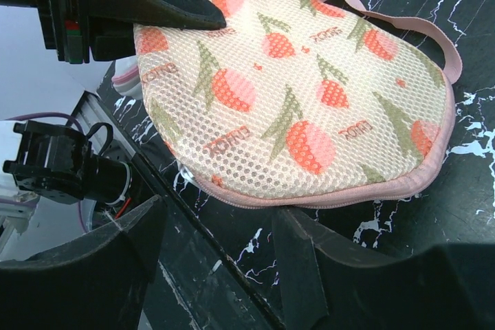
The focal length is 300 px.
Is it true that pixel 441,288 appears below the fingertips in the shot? Yes.
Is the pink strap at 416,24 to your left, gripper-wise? No
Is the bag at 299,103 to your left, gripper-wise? No
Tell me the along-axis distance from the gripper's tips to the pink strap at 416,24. Roughly 16 cm ahead of the tips.
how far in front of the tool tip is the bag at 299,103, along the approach Close to 4 cm.
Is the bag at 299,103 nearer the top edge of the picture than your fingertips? Yes.
